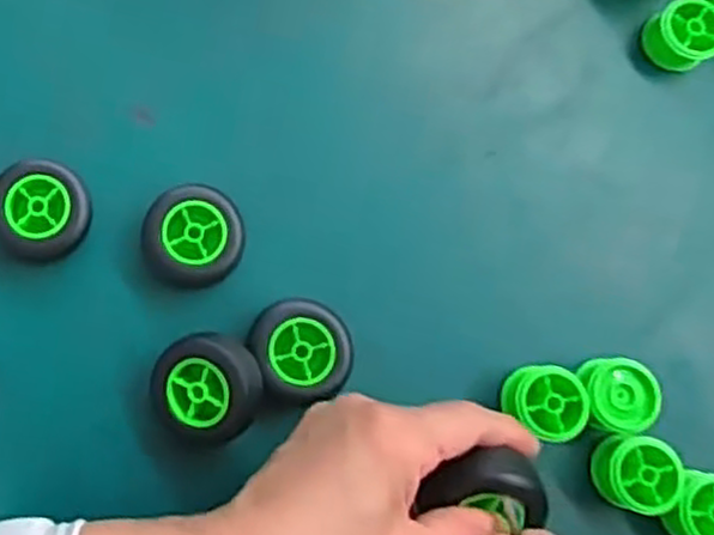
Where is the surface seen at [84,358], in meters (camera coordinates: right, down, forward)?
(-0.133, 0.045, 0.419)

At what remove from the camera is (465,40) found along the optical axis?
1.574 ft

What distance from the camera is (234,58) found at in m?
0.47

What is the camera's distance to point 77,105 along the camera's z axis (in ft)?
1.45

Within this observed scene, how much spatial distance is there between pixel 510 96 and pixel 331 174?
3.98 inches

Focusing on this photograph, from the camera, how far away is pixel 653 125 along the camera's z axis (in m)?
0.48

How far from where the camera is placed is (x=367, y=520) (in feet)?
1.09

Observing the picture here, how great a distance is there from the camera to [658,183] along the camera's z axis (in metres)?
0.48

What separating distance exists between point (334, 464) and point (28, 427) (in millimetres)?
163

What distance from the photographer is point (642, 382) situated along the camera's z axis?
0.45 m

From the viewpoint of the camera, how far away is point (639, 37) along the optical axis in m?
0.50

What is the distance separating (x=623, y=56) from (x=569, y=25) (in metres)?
0.03

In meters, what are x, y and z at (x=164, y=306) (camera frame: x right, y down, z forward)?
(-0.095, 0.020, 0.429)

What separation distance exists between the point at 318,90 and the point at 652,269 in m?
0.19

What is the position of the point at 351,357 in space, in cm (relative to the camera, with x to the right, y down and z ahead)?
(-0.5, 4.1, 42.6)

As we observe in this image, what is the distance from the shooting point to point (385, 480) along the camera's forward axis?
33.9 centimetres
